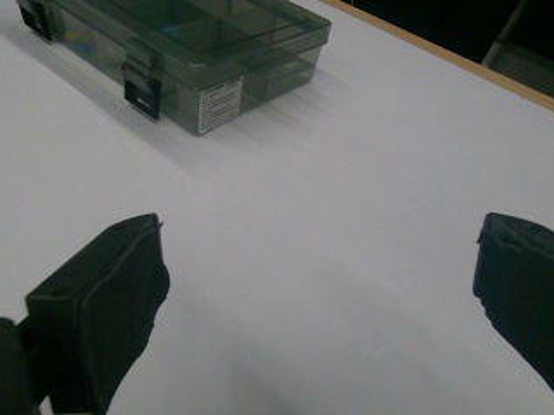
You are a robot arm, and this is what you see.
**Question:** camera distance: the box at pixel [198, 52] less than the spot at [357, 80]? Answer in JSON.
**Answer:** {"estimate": true}

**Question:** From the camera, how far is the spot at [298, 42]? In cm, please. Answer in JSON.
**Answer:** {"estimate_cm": 24.7}

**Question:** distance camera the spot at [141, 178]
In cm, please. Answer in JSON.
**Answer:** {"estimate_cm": 19.7}

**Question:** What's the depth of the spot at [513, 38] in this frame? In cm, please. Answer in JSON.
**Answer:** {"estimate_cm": 145.6}

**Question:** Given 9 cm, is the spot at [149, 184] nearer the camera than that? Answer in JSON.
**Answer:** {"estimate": false}

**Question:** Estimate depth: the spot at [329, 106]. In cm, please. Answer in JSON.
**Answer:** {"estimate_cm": 28.3}

